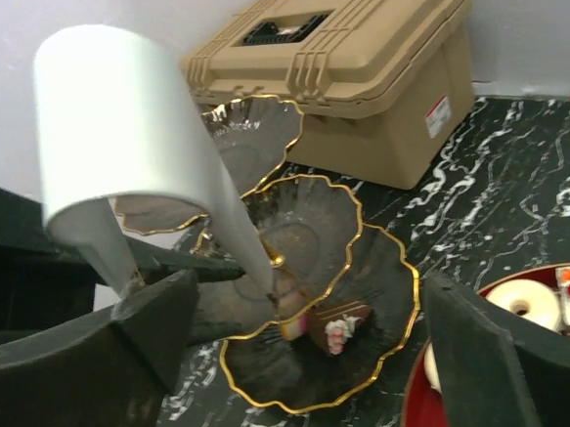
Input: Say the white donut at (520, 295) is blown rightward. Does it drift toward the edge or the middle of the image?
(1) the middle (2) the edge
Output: 2
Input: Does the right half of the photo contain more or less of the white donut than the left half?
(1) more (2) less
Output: 1
